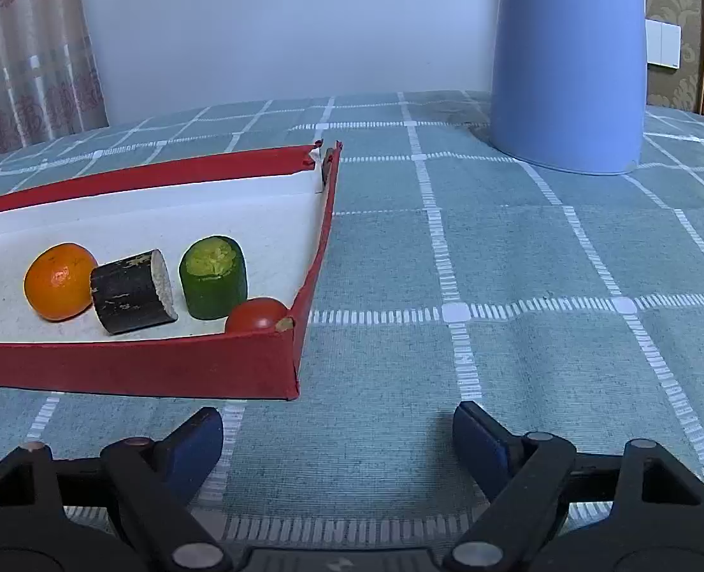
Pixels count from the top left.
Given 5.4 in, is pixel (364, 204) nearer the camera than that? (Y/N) N.
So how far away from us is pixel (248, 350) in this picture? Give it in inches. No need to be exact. Around 6 in.
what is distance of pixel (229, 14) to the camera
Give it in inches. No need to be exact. Around 39 in.
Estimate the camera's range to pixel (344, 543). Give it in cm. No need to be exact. Around 13 cm.
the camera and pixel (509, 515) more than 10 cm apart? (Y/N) N.
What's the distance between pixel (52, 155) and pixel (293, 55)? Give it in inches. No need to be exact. Around 26 in.
